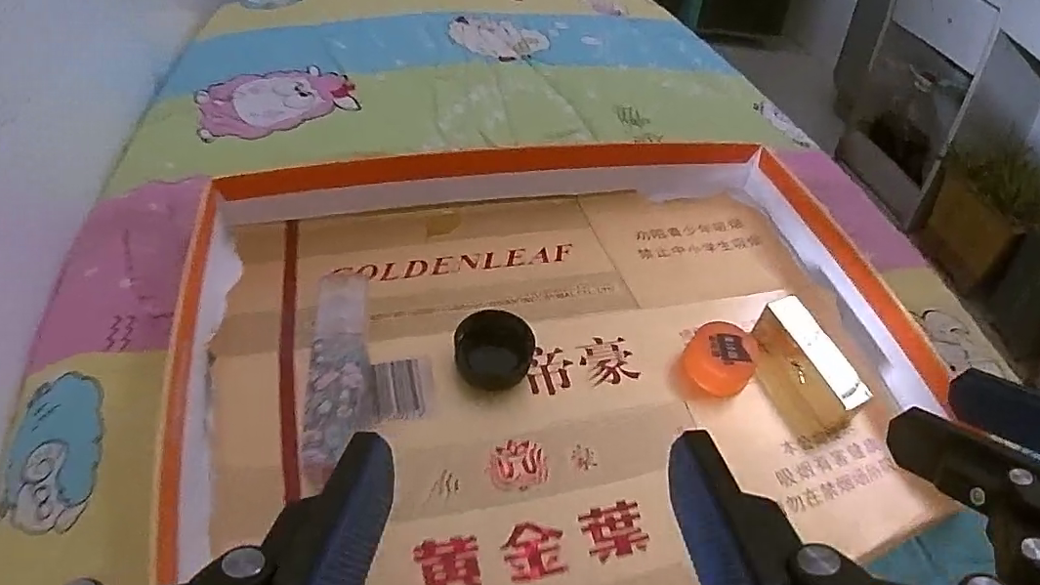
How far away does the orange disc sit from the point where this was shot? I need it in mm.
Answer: 227
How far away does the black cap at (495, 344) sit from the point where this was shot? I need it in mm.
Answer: 224
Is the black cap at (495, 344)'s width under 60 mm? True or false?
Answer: True.
